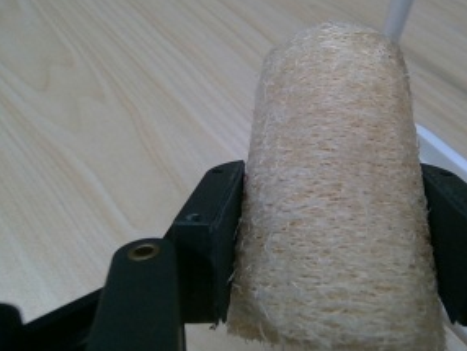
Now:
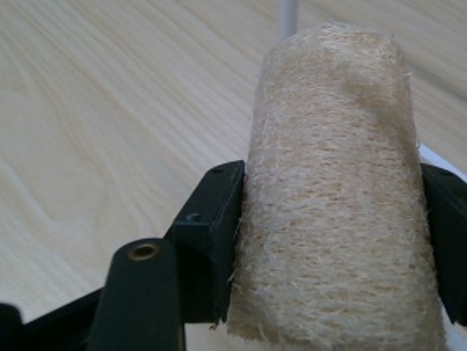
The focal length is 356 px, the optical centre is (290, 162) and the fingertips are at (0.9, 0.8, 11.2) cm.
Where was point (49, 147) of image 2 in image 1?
[128, 156]
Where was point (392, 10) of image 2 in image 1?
[451, 39]
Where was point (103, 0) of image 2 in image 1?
[174, 14]
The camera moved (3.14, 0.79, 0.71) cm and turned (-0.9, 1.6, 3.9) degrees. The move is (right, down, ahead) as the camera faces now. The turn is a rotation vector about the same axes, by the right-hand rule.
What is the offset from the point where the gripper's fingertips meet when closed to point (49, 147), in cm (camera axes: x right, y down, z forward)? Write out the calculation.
Match in image 1: (128, 156)
Lens distortion: small
With the camera's turn undone = (128, 156) rotated by (0.9, -1.6, -3.9) degrees = (116, 162)
Disparity in x = 116 - 49 = 67 px
Pixels from centre = 116 - 290 = -174 px
Depth = (focal length * move right - pixels from centre * move ahead) / disparity = (356 * 3.14 - (-174) * 0.71) / 67 = (1117.84 - (-123.54)) / 67 = 1241.38 / 67 = 18.5 cm
Right of the camera ~ -12.7 cm
Down from the camera ~ -0.8 cm
Offset = (right, down, depth) - fingertips = (-12.7, -0.8, 18.5) - (0.9, 0.8, 11.2) = (-13.6, -1.6, 7.3) cm
Between the fingers? no
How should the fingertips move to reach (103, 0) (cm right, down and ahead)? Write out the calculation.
Match in image 1: (174, 14)
Lens distortion: small
With the camera's turn undone = (174, 14) rotated by (0.9, -1.6, -3.9) degrees = (152, 15)
Disparity in x = 152 - 103 = 49 px
Pixels from centre = 152 - 290 = -138 px
Depth = (focal length * move right - pixels from centre * move ahead) / disparity = (356 * 3.14 - (-138) * 0.71) / 49 = (1117.84 - (-97.98)) / 49 = 1215.82 / 49 = 24.8 cm
Right of the camera ~ -13.1 cm
Down from the camera ~ -11.5 cm
Offset = (right, down, depth) - fingertips = (-13.1, -11.5, 24.8) - (0.9, 0.8, 11.2) = (-14.0, -12.3, 13.6) cm
Between the fingers? no
